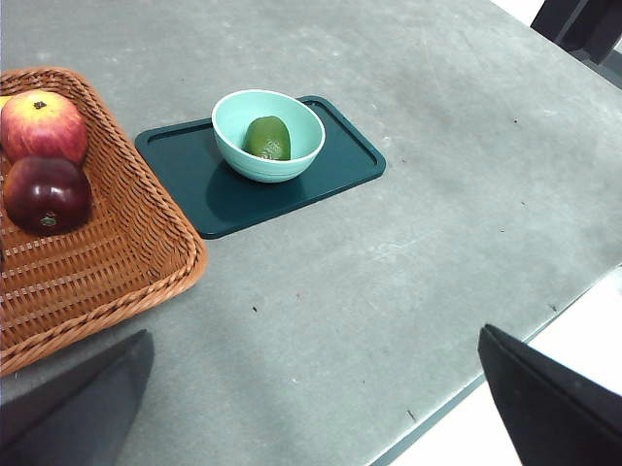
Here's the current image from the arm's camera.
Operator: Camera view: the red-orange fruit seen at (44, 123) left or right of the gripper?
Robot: Hmm, left.
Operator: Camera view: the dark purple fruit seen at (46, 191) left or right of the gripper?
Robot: Hmm, left.
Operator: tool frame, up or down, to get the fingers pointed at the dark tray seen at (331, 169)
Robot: To aim directly at the dark tray seen at (331, 169), the end effector must shift, in its own frame, down.
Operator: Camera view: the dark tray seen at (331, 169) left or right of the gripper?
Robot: Hmm, right.
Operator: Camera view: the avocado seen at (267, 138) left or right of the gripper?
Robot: Hmm, left.
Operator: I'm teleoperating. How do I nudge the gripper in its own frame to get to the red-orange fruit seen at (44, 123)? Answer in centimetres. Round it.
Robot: Shift 23 cm to the left, 3 cm up and 28 cm forward.
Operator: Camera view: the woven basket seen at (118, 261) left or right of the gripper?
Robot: Hmm, left.
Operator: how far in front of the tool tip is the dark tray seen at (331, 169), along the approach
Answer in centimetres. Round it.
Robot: About 42 cm along the axis.
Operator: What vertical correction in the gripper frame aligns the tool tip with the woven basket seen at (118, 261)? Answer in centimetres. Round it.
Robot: The TCP, moving up or down in the gripper's frame to center on the woven basket seen at (118, 261), needs to go 9 cm down.
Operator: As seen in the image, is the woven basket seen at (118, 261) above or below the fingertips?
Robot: In the image, the woven basket seen at (118, 261) is above the fingertips.
